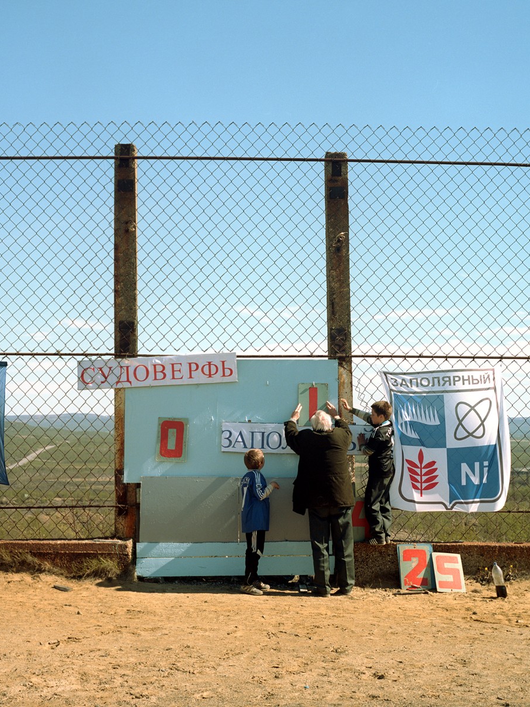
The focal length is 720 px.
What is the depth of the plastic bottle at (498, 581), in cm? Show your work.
Edges: (494, 562), (503, 597)
Real size: about 31.3 cm
Apparent size = sqrt((503 - 494)^2 + (597 - 562)^2) = 36 px
Distance from the camera = focal length * real size / apparent size = 720 * 31.3 / 36 = 626.0 cm
